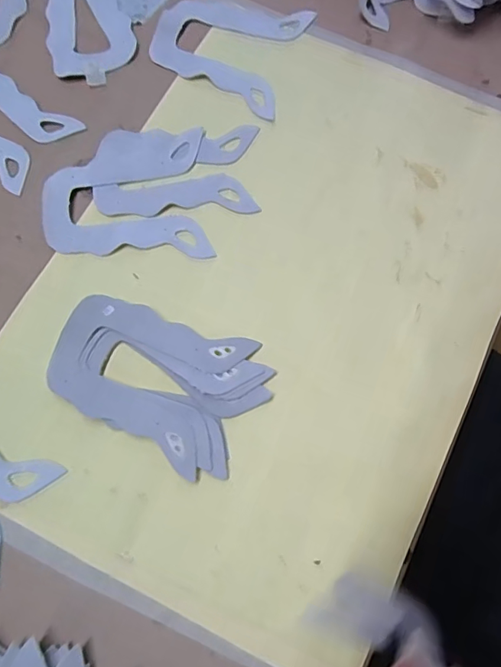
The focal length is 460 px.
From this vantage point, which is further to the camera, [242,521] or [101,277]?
[101,277]

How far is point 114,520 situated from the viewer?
0.997ft

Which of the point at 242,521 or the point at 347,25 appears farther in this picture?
the point at 347,25

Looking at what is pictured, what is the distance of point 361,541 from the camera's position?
11.36 inches

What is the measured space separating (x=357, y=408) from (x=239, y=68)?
299 millimetres

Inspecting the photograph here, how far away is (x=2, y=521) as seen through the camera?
309 millimetres

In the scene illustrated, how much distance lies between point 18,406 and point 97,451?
2.54 inches

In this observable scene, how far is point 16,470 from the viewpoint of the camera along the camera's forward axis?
1.041 ft

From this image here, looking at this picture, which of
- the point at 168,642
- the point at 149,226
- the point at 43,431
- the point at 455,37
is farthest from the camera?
the point at 455,37

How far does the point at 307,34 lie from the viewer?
405 millimetres

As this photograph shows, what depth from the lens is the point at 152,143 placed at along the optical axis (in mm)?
378

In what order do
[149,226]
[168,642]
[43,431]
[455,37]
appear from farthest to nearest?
[455,37] > [149,226] > [43,431] > [168,642]

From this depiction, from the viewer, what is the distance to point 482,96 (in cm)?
37.9

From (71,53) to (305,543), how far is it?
42.6cm

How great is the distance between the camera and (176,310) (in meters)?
0.339

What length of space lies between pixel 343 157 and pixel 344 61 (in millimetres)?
93

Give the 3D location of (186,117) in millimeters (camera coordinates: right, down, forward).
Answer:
(-50, -174, 384)

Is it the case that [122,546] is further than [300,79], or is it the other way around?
[300,79]

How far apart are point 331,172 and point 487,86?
158 mm

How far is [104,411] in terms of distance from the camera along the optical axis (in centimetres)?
31.5

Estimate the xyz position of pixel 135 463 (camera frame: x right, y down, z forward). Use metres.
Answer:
(-0.076, 0.088, 0.315)

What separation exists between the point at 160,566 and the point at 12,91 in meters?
0.385

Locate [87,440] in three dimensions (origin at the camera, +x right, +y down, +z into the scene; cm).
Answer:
(-10.9, 7.3, 32.1)
